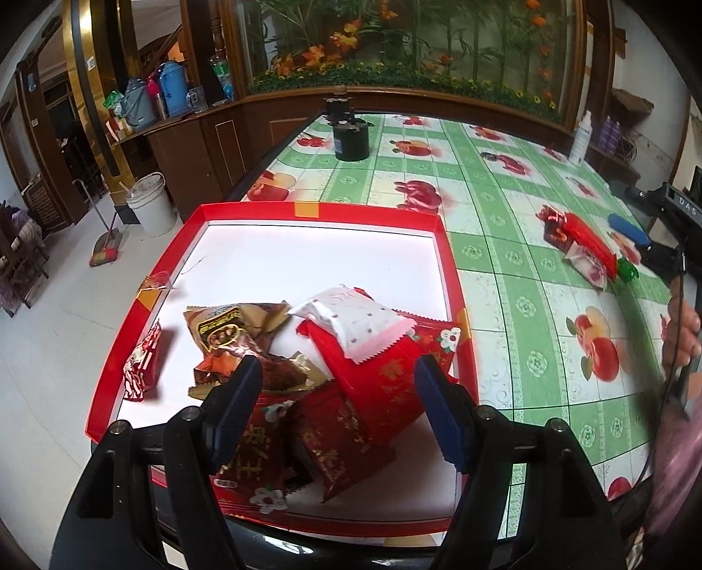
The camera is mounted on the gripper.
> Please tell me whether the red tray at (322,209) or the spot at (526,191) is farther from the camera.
My answer is the spot at (526,191).
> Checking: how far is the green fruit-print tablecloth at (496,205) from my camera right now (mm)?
Estimated at 314 mm.
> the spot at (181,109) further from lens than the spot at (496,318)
yes
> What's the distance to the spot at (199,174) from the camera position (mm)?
The depth is 1322 mm.
